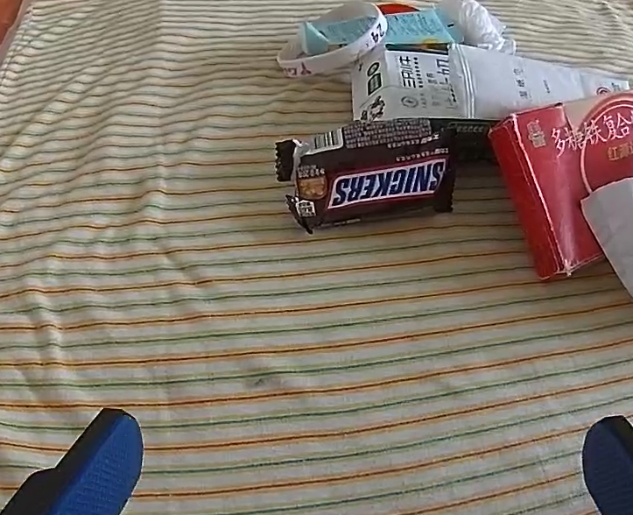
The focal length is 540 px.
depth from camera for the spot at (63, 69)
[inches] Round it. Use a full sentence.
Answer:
In camera coordinates, the spot at (63, 69) has a depth of 13 inches.
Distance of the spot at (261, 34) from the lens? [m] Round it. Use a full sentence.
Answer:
Along the camera's viewing axis, the spot at (261, 34) is 0.35 metres out.
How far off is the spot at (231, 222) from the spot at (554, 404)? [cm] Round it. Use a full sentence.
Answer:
The distance separating the spot at (554, 404) and the spot at (231, 222) is roughly 17 centimetres.
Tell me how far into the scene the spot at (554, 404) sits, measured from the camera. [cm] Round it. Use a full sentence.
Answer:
The spot at (554, 404) is at a depth of 21 centimetres.
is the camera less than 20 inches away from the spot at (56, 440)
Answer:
yes
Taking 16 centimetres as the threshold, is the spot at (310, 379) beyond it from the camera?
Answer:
yes
